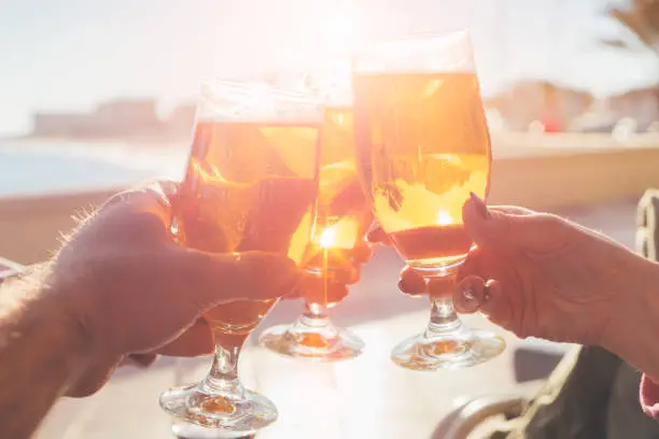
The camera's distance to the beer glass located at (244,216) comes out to 628 millimetres.
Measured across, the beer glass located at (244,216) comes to 72 millimetres.
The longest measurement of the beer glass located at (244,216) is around 185 millimetres.
